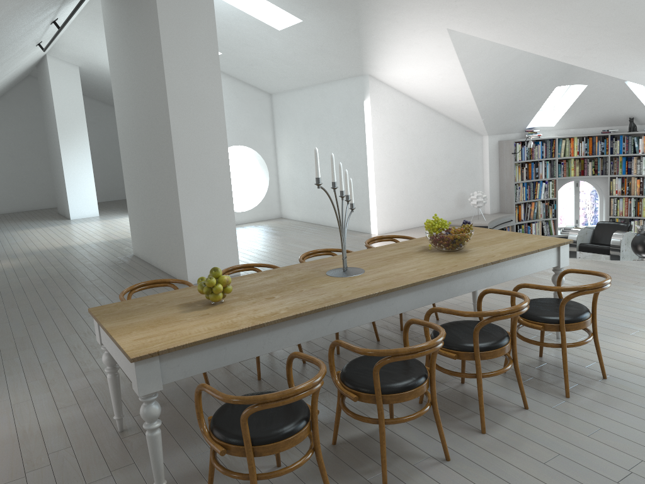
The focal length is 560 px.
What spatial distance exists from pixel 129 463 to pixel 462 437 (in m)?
1.88

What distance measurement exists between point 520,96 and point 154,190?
605cm

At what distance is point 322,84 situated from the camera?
1004 cm

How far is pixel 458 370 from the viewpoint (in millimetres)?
3996

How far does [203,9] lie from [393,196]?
435 centimetres

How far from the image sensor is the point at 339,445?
3.16m

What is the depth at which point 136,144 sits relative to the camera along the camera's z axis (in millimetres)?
8018

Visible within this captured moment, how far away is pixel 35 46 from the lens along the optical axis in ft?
32.0

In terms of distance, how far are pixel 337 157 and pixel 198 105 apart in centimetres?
368

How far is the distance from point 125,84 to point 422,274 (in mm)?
6093

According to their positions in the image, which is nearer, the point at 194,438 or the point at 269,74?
the point at 194,438

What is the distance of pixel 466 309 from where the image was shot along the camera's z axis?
5289mm

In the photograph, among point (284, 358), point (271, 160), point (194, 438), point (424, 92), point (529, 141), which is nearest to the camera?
point (194, 438)

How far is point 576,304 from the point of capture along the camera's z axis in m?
3.75

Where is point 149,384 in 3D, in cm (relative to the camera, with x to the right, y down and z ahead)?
(-81, 75, 262)

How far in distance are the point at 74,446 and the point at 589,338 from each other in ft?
10.8

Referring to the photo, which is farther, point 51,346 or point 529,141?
point 529,141

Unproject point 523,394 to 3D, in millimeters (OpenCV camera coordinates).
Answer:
(1220, 1024, 3386)

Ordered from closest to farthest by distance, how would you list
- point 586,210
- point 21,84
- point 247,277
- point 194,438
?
point 194,438, point 247,277, point 21,84, point 586,210

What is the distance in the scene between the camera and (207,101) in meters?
6.84

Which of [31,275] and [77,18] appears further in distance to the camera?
[77,18]

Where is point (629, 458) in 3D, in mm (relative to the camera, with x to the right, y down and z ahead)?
(1565, 1188, 2846)

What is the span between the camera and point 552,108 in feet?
34.7
